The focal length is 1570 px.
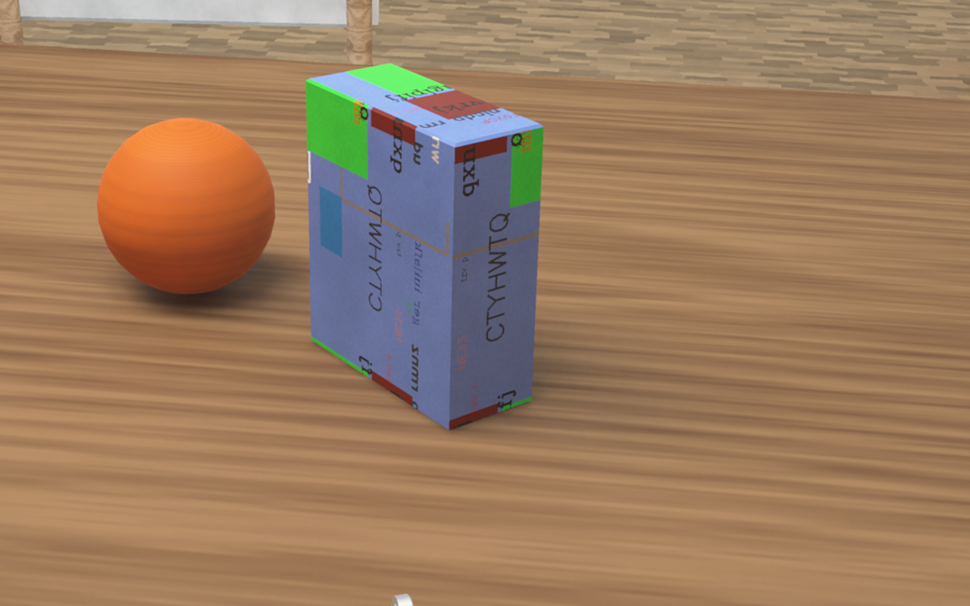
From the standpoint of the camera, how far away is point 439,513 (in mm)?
398

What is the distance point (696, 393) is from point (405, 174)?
0.111m

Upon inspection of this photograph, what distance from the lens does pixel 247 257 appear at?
0.499 metres

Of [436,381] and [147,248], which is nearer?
[436,381]

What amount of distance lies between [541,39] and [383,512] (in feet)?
10.862

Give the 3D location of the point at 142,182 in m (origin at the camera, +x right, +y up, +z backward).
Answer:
(-0.105, 0.037, -0.482)

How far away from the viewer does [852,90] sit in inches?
131.27

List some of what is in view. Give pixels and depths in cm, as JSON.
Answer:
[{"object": "ball", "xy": [186, 206], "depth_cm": 48.0}]

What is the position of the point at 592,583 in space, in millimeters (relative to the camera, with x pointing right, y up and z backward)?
(26, -67, -372)

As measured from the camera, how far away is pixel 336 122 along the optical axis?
1.452ft

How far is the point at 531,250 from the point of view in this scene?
431 mm

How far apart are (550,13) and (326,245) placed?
347.8 cm

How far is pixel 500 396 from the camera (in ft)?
1.456

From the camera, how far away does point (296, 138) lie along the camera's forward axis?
66.1cm

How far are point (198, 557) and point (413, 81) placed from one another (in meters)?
0.152

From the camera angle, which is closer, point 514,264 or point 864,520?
point 864,520

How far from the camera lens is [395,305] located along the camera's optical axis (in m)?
0.442

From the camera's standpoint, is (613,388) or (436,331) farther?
(613,388)
